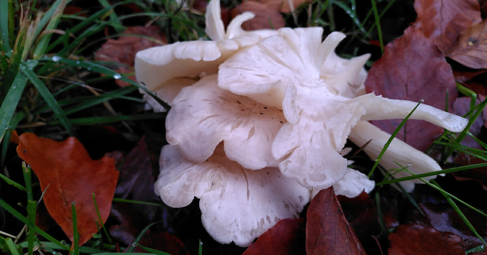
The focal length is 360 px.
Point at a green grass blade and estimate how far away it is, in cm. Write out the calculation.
Position in the image: (112, 118)
Edge pixels: (49, 123), (165, 114)
Span in the image = √((165 − 49)² + (123 − 114)²) = 116 px
Actual span ≈ 7.4 cm
Depth = focal length × actual span ÷ span in the image = 360 × 7.4 ÷ 116 = 23.0 cm
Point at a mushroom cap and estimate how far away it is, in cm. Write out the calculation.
Position in the image: (229, 194)
Edge pixels: (160, 175), (300, 212)
Span in the image = √((300 − 160)² + (212 − 175)²) = 145 px
Actual span ≈ 7.5 cm
Depth = focal length × actual span ÷ span in the image = 360 × 7.5 ÷ 145 = 18.6 cm
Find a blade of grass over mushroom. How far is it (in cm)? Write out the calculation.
Position in the image: (390, 140)
Edge pixels: (367, 175), (418, 102)
Span in the image = √((418 − 367)² + (175 − 102)²) = 89 px
Actual span ≈ 4.7 cm
Depth = focal length × actual span ÷ span in the image = 360 × 4.7 ÷ 89 = 19.0 cm
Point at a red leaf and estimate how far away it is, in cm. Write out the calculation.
Position in the image: (412, 83)
Edge pixels: (407, 29), (421, 150)
Span in the image = √((421 − 407)² + (150 − 29)²) = 122 px
Actual span ≈ 7.9 cm
Depth = focal length × actual span ÷ span in the image = 360 × 7.9 ÷ 122 = 23.3 cm
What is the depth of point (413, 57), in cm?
23.4
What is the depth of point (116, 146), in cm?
24.0
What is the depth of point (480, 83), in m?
0.24
